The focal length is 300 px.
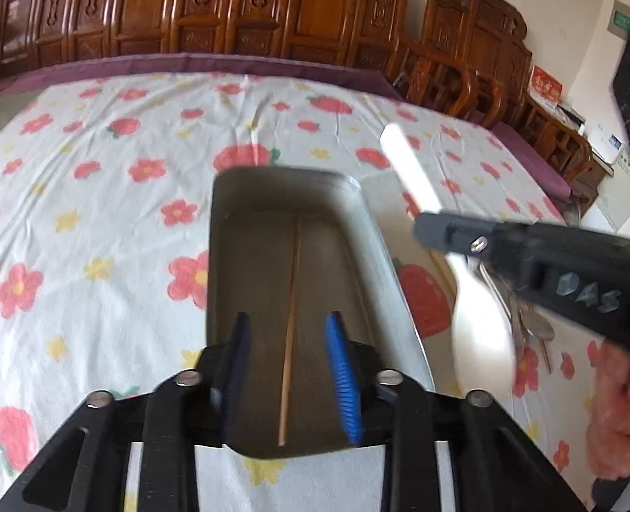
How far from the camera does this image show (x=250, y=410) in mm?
171

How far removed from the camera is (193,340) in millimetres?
190

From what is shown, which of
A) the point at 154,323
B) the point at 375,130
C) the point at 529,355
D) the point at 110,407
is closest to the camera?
the point at 110,407

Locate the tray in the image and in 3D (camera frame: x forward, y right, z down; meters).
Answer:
[369,234], at (0.232, 0.042, -0.016)

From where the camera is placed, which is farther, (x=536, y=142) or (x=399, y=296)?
(x=536, y=142)

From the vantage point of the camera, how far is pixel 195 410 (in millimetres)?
68

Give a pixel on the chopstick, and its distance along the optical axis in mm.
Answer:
(291,313), 221 mm

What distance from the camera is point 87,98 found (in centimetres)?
36.1

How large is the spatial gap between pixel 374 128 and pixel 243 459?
1.563ft

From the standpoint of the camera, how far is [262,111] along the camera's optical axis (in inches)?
16.19

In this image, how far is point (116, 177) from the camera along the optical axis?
0.26m

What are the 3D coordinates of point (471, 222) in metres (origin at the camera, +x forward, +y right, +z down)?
(0.120, 0.069, -0.014)

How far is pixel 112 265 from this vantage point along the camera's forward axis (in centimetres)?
20.4

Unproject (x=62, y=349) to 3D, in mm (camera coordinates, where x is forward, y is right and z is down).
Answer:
(151, -176, 69)

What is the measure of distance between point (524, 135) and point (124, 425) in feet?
5.79

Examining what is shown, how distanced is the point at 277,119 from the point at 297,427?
0.39 meters

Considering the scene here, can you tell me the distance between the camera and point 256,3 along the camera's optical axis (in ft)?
2.71

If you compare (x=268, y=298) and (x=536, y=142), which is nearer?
(x=268, y=298)

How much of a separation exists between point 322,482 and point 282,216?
0.723ft
